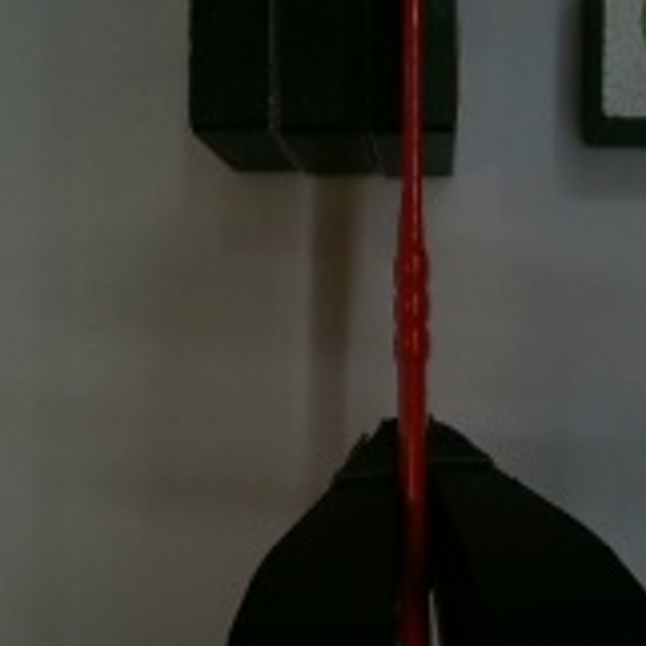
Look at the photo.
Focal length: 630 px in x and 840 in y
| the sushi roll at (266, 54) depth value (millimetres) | 151 |
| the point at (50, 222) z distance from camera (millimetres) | 202 |
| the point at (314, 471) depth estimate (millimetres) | 185 |
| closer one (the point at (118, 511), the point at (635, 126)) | point at (635, 126) |
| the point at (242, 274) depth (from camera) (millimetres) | 191 |
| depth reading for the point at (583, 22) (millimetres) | 173 |
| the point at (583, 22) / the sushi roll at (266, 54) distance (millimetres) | 90 |
